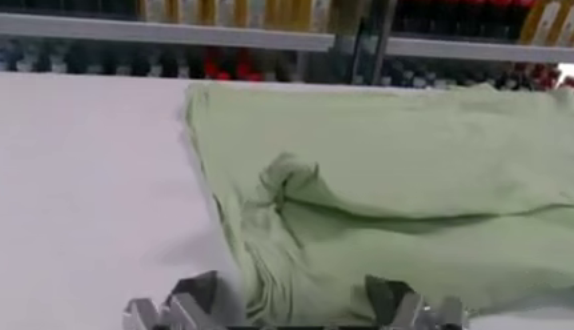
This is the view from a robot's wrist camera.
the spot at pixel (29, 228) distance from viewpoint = 25 cm
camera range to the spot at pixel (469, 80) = 136 cm
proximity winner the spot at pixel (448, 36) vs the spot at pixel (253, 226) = the spot at pixel (253, 226)
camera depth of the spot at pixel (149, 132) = 37 cm
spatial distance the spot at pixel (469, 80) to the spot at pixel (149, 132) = 122 cm
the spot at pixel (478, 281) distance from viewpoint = 27 cm
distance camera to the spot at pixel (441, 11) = 109 cm
